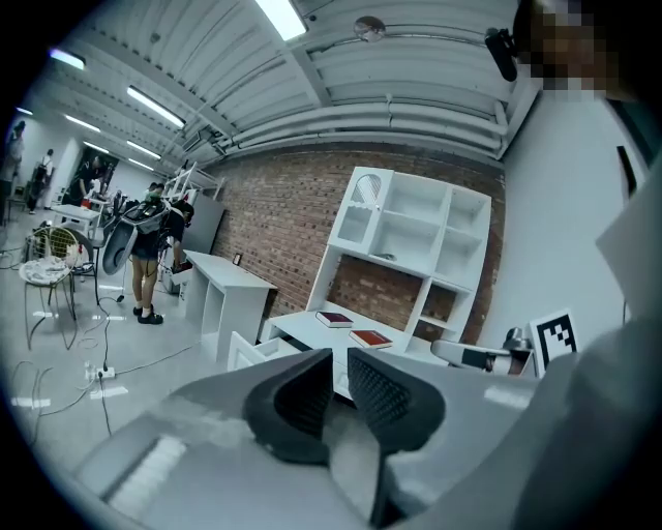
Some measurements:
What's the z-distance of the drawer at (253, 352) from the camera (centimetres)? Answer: Roughly 48.8 cm.
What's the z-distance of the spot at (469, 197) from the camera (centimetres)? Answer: Roughly 79.0 cm.
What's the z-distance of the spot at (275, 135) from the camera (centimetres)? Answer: Roughly 152.9 cm.
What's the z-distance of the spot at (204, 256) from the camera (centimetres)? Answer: Roughly 157.6 cm.
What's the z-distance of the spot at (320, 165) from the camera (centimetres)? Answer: Roughly 153.3 cm.
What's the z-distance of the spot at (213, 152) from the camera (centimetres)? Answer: Roughly 217.3 cm.
